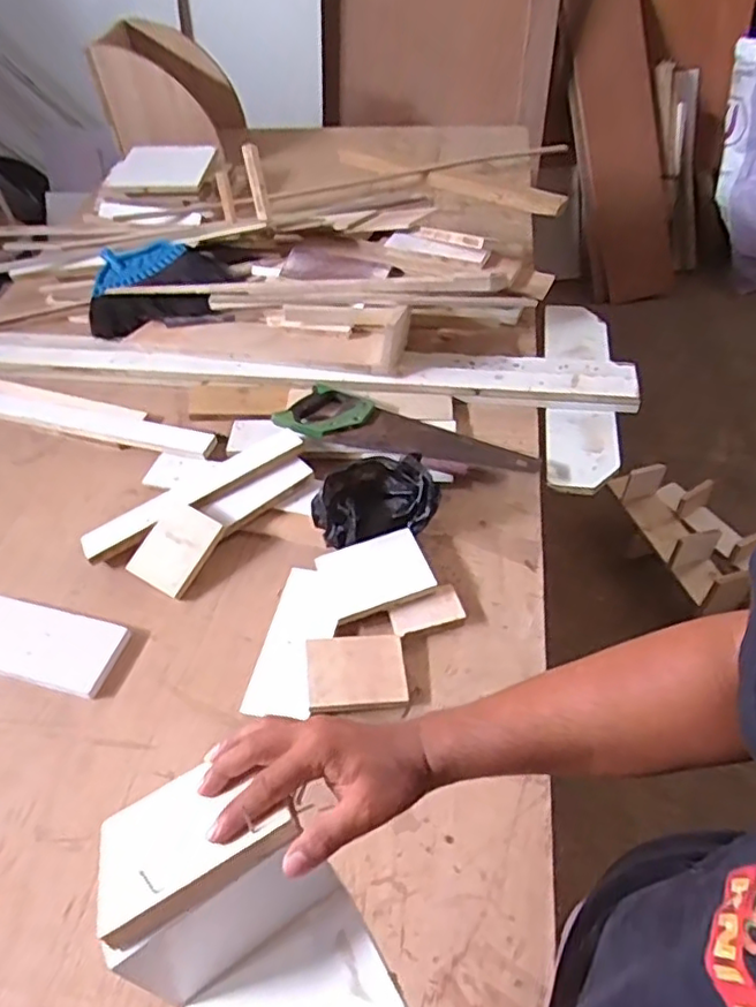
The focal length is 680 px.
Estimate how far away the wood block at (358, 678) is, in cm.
87.5
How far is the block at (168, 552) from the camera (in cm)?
101.3
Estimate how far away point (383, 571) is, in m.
0.95
